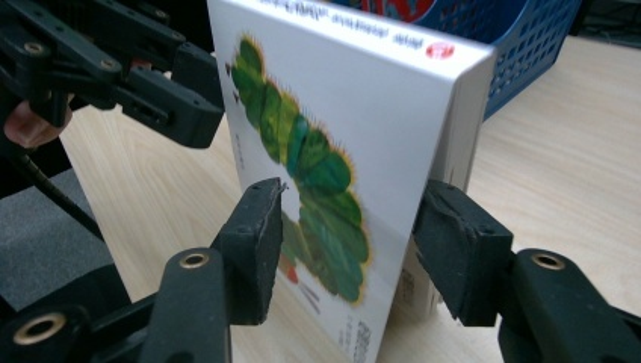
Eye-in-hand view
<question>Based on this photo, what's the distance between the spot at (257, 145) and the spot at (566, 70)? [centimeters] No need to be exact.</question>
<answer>41 cm</answer>
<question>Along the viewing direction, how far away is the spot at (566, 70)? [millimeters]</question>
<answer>390 mm</answer>
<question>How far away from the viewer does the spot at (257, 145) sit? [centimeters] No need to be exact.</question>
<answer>18 cm</answer>
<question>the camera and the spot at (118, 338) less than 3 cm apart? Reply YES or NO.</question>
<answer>NO</answer>
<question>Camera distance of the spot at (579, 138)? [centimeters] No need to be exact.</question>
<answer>31 cm</answer>
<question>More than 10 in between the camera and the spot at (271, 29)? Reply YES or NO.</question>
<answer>NO</answer>
